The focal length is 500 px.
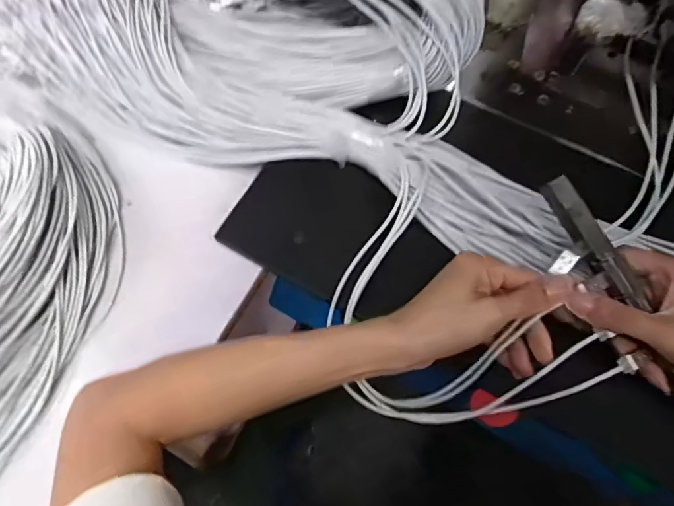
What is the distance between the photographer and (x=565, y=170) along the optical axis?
0.521 meters

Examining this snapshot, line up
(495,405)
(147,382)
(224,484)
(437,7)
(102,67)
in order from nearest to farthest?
(147,382) < (495,405) < (437,7) < (102,67) < (224,484)

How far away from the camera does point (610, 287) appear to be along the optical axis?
14.92 inches

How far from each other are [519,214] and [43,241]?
0.419 m

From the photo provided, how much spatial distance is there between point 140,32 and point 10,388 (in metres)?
0.381

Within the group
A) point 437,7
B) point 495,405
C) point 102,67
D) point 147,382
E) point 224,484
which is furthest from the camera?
point 224,484

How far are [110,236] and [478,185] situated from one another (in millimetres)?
353

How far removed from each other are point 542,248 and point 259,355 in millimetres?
249

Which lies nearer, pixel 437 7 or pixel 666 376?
pixel 666 376

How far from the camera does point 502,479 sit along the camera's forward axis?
1.845 feet

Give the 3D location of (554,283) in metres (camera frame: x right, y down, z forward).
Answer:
(0.162, 0.022, 0.377)

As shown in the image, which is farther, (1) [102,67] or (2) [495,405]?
(1) [102,67]

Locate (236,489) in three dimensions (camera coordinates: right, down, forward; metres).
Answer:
(-0.242, 0.568, 1.185)

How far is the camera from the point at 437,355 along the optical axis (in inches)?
14.37

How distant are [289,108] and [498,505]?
48.5 centimetres

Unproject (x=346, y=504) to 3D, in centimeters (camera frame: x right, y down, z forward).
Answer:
(1.0, 28.8, 56.9)

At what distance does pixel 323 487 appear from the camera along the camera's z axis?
572 millimetres

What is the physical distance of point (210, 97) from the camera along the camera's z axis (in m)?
0.501

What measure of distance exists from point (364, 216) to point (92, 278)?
0.873 feet

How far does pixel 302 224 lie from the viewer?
45.7 cm

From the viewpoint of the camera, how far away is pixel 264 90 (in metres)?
0.491

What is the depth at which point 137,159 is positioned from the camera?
0.518 metres

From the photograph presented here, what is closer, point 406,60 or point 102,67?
point 406,60
